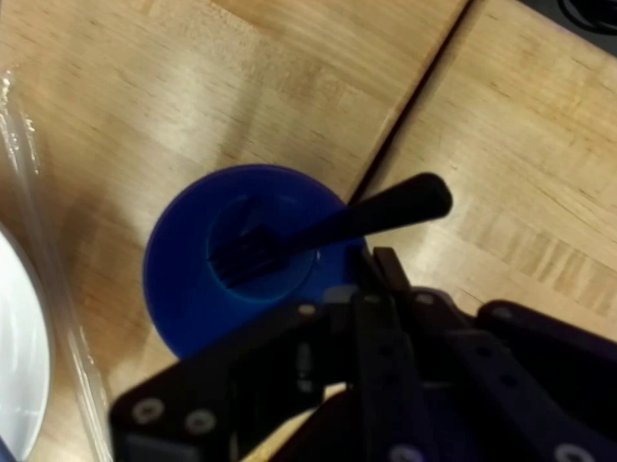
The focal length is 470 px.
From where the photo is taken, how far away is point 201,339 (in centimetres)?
17.8

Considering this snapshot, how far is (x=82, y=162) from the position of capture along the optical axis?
25.6 cm

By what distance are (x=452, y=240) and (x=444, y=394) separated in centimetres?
18.3

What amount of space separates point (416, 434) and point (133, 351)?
23.1 centimetres

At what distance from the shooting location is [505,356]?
0.098 metres

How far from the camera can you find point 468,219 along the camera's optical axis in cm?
26.7

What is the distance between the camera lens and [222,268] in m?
0.184

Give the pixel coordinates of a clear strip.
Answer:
(49, 257)

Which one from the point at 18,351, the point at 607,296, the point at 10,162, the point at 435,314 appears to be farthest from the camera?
the point at 607,296

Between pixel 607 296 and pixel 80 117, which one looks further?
pixel 607 296

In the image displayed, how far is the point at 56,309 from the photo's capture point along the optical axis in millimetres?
261

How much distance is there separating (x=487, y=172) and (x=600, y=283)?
9.1cm

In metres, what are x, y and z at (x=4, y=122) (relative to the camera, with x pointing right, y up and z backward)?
(-0.166, 0.059, -0.251)

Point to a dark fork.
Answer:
(356,221)

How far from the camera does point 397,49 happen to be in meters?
0.256

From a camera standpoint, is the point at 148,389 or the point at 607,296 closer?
the point at 148,389

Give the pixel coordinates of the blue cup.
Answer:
(177, 270)

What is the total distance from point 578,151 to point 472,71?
0.073m

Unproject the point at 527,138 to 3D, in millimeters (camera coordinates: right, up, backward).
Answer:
(119, 51, -263)

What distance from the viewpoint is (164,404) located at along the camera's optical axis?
3.38 inches
